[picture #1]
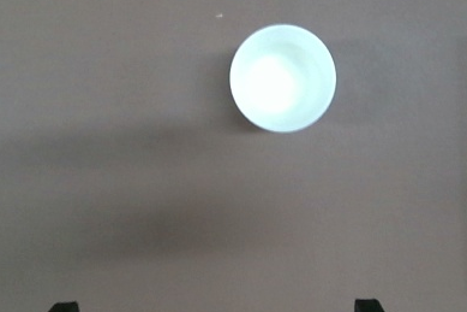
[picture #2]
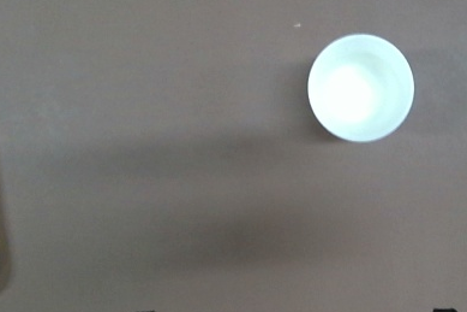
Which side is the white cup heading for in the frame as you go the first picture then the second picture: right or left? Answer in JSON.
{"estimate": "right"}
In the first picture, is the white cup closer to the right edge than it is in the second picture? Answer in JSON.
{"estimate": "no"}
